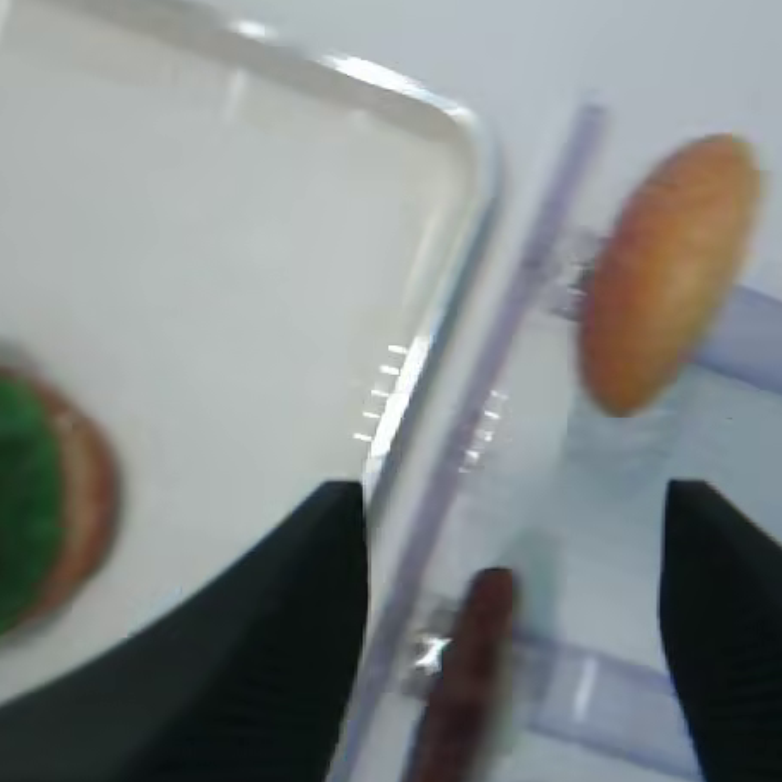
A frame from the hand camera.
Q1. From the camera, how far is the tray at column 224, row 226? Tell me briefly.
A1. Estimated at 31.4 centimetres.

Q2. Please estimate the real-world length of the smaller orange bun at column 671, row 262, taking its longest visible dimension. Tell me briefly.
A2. I'd put the smaller orange bun at column 671, row 262 at 8.7 centimetres.

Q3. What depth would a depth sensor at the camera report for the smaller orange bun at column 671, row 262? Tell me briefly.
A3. It's roughly 22.9 centimetres from the lens.

